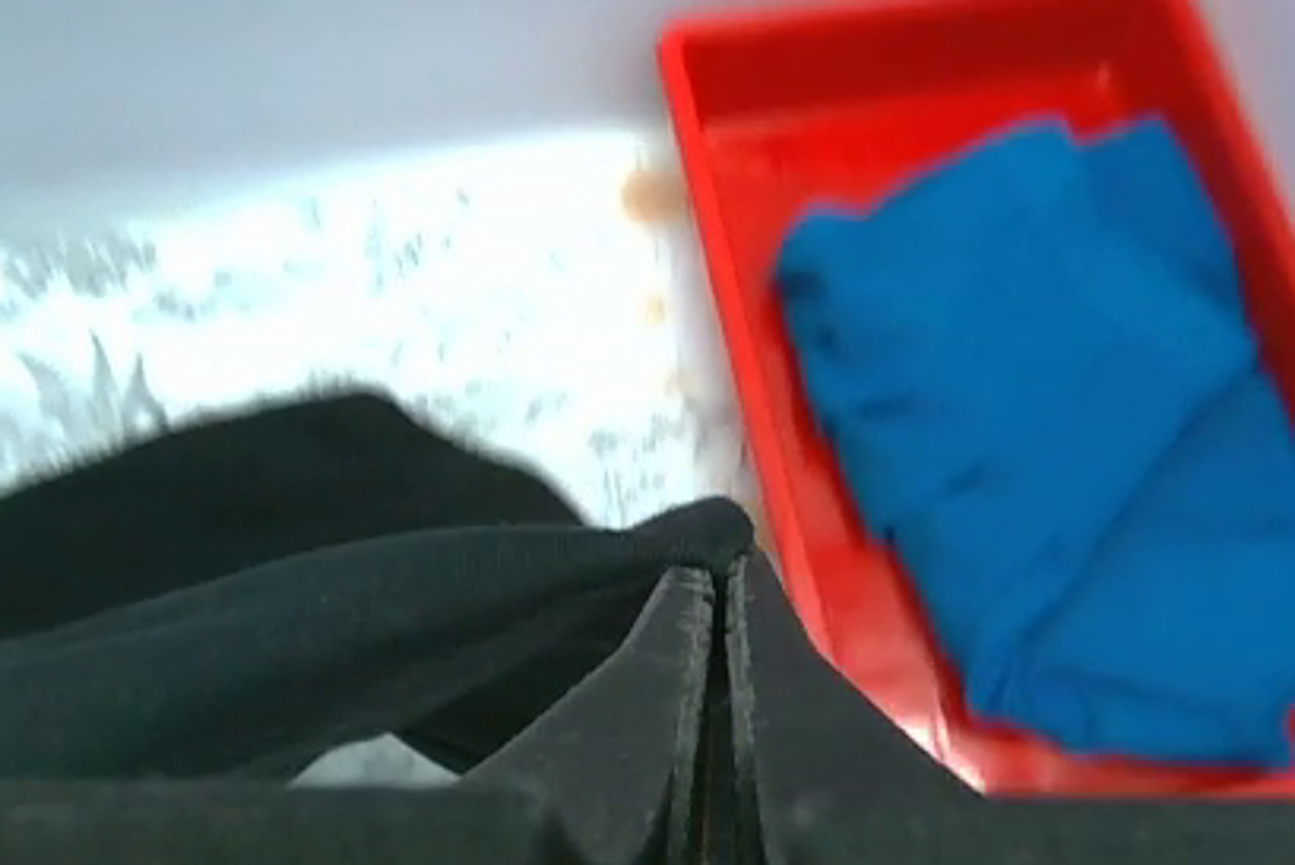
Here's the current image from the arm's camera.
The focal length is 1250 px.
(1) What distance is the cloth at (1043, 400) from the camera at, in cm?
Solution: 58.8
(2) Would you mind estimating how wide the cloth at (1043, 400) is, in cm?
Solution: 20.7
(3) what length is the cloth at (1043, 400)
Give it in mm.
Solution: 308
